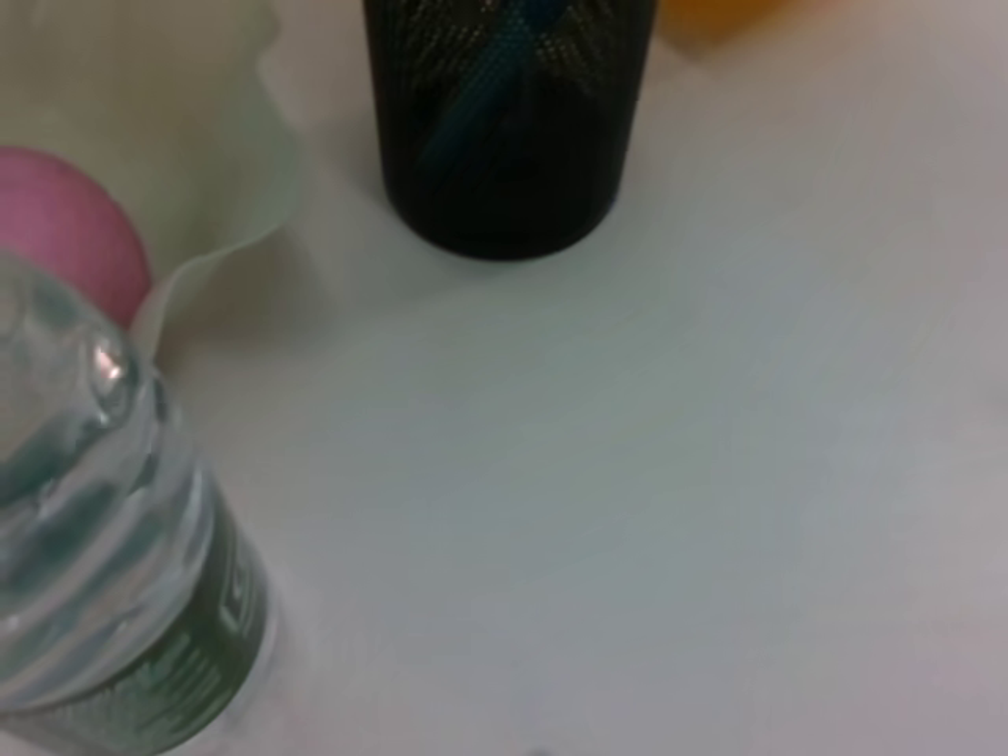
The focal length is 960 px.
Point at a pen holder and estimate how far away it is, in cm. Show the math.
Pixel: (504, 126)
Opposite edges: (377, 130), (630, 130)
Apparent size = 630 - 377 = 253 px
True size: about 7.6 cm
Depth = focal length * true size / apparent size = 960 * 7.6 / 253 = 28.8 cm
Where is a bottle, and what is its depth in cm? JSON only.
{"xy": [96, 581], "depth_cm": 14.9}
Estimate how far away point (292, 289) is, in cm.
29.7
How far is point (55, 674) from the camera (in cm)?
15.3
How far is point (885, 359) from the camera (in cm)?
28.9
